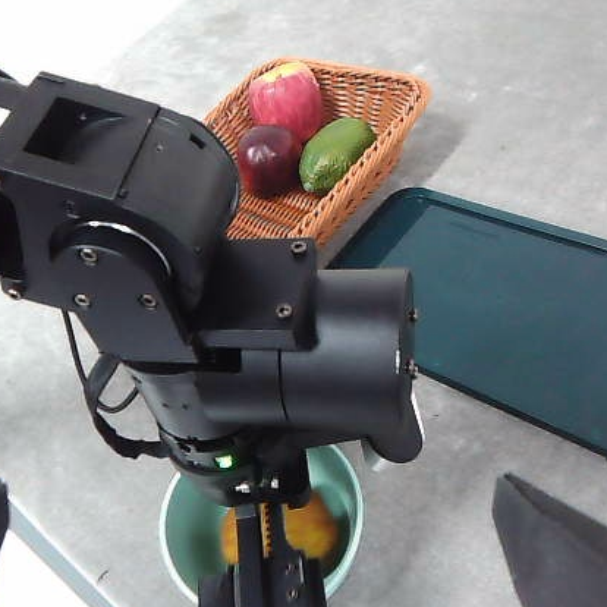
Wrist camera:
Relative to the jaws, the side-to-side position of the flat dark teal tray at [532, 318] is 20.0 centimetres to the right.
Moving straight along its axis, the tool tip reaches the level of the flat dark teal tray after 34.0 centimetres.
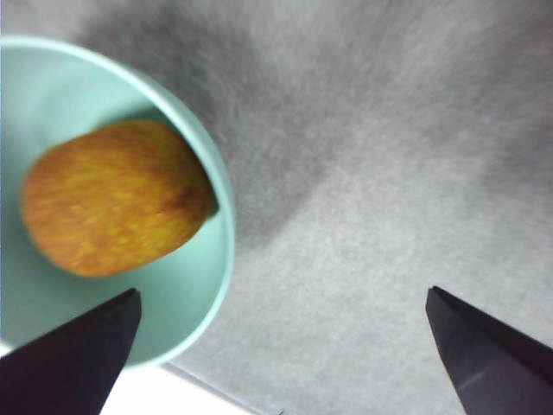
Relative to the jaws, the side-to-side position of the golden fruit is 5.9 centimetres to the left.
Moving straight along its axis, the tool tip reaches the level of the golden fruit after 2.4 centimetres.
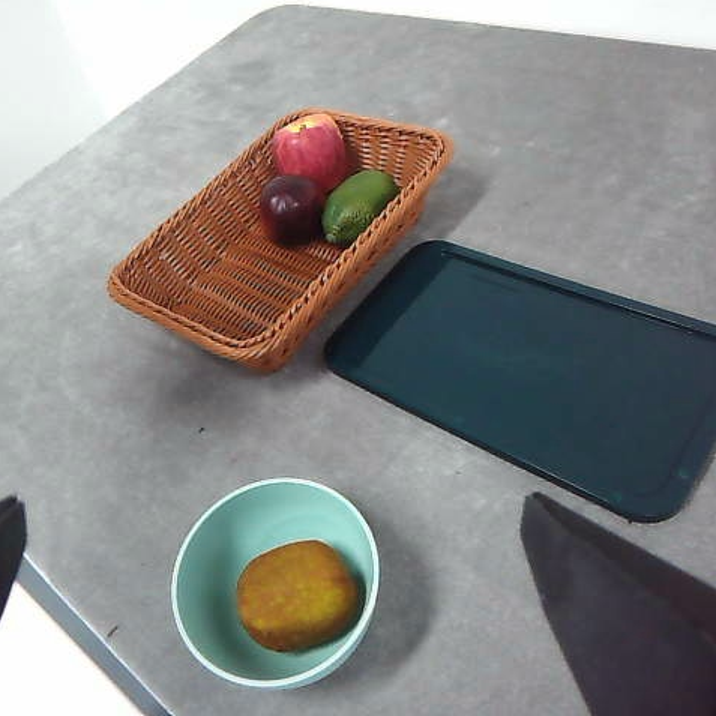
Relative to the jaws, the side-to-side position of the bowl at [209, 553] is 3.9 centimetres to the left.
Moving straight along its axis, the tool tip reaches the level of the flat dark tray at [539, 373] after 34.1 centimetres.
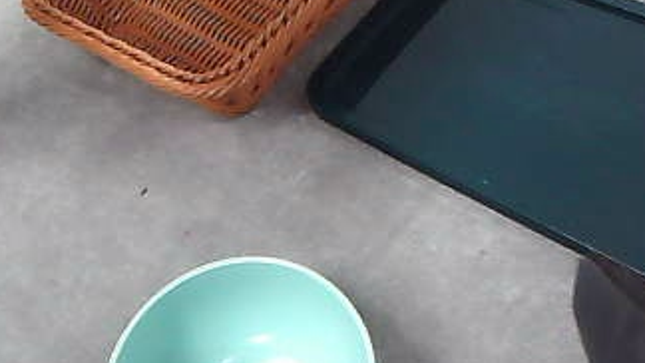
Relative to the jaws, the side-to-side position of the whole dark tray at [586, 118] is 18.4 centimetres to the right.
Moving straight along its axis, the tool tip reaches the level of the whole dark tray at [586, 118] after 34.0 centimetres.
